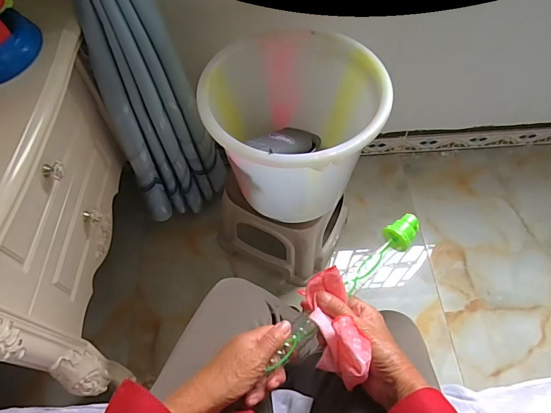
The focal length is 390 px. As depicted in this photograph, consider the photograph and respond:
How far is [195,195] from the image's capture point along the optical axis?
1.032 meters

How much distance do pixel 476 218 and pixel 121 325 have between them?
98.7 centimetres

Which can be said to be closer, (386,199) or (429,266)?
(429,266)

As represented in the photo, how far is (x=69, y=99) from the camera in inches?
25.56

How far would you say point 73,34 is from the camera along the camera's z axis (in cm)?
59.2

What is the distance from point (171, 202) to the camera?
1.031 metres

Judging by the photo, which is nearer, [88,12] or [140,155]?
[88,12]

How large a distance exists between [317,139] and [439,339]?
567mm

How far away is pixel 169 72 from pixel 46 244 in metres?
0.373

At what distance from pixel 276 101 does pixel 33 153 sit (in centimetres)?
49.9

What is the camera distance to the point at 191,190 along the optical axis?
1.006m

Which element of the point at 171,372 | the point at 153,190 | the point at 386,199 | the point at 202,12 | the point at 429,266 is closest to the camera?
the point at 171,372

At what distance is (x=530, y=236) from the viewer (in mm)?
1071

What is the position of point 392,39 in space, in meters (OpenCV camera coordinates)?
(0.255, -0.363, 0.850)

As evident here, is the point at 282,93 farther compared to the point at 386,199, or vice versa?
the point at 386,199

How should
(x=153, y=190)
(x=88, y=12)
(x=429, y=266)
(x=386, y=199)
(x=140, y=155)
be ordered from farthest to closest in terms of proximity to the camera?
1. (x=386, y=199)
2. (x=429, y=266)
3. (x=153, y=190)
4. (x=140, y=155)
5. (x=88, y=12)

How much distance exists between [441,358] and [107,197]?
0.850 m

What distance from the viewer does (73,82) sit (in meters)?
0.650

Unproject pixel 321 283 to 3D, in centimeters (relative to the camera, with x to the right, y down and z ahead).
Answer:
(4.7, 7.9, 40.1)

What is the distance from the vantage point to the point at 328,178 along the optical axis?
0.766 m

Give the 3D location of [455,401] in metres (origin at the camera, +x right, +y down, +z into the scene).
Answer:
(0.224, 0.242, 0.485)

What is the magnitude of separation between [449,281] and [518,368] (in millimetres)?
241

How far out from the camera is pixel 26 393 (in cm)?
90.3
